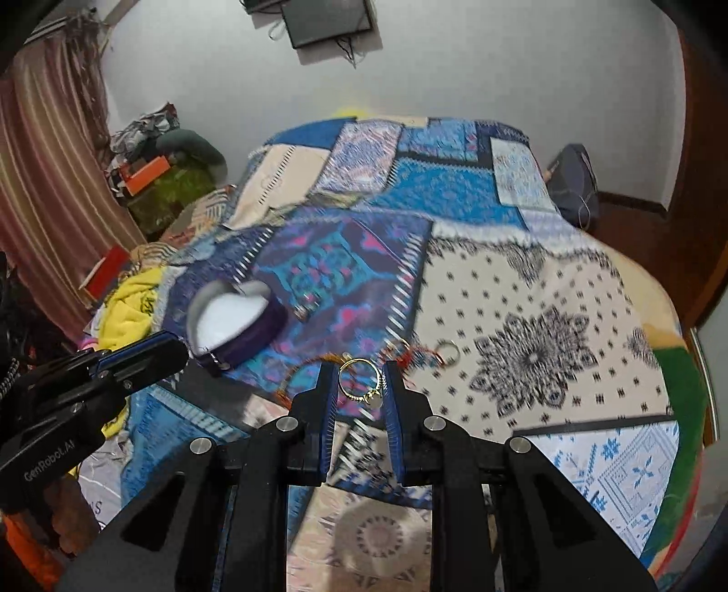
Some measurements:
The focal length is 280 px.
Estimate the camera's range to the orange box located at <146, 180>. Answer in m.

About 1.131 metres

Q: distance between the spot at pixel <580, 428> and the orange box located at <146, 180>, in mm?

About 1804 millimetres

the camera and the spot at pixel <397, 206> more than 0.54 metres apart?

No

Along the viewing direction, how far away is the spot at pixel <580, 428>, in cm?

About 11.3 centimetres

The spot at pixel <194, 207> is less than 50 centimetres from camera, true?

No

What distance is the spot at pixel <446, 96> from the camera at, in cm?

About 104.5 centimetres

